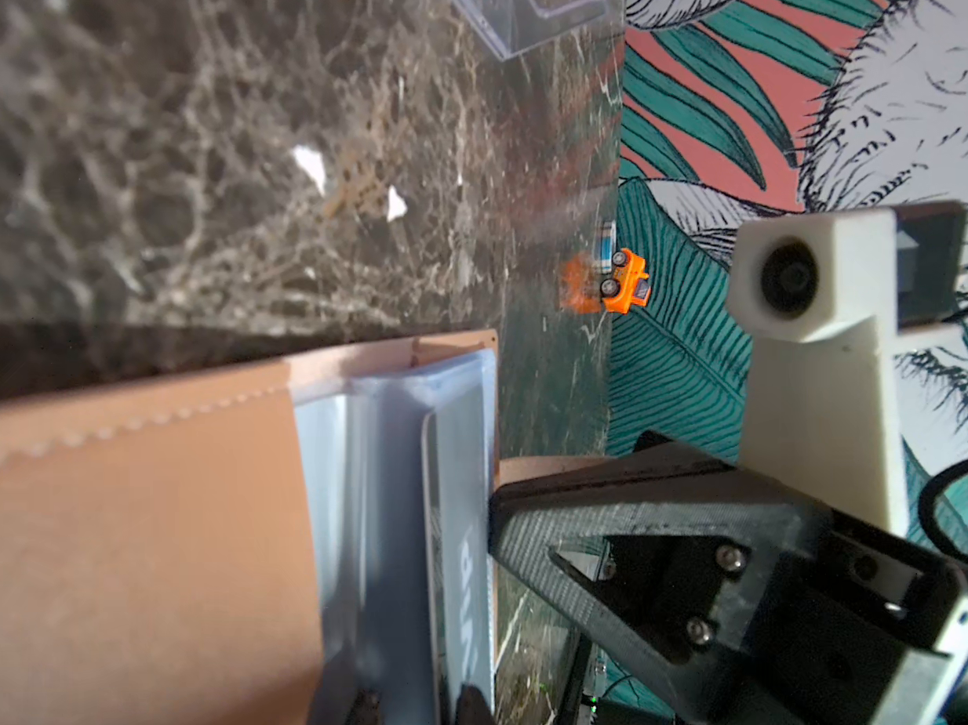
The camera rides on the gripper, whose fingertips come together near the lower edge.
The fingertips would draw level with the orange toy car at pixel column 626, row 288 after a forward move of 354 mm.
Relative to my fingers, the orange toy car at pixel column 626, row 288 is on my right.
